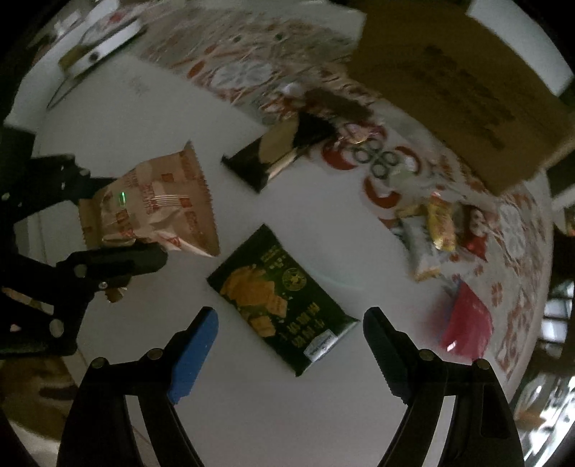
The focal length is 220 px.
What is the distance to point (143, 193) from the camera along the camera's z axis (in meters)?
0.085

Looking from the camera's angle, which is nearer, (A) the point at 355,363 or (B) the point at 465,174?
(A) the point at 355,363

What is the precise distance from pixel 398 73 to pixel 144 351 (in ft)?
1.095

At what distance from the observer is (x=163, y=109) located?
6.93 inches

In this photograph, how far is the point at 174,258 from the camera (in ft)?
0.455

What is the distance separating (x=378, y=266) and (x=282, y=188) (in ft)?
0.286

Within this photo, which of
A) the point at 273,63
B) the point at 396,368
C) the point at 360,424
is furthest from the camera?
the point at 273,63

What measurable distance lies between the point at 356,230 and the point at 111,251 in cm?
14.9

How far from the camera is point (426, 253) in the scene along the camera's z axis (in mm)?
140

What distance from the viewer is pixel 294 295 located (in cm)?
12.7

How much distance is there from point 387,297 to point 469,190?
0.511ft

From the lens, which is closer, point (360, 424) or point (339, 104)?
point (360, 424)

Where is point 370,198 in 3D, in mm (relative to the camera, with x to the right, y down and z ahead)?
(61, -38, 158)

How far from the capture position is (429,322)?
13.7 centimetres

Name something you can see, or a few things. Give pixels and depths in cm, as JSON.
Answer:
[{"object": "black-and-gold packet", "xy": [280, 151], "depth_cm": 15.2}, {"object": "red pouch", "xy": [467, 327], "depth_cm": 11.5}, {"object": "dark green cracker packet", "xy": [280, 302], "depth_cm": 12.6}]

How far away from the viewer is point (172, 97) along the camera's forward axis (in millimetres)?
181

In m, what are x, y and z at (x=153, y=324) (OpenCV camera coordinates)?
(-0.096, 0.053, 0.126)

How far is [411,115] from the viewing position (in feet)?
0.624
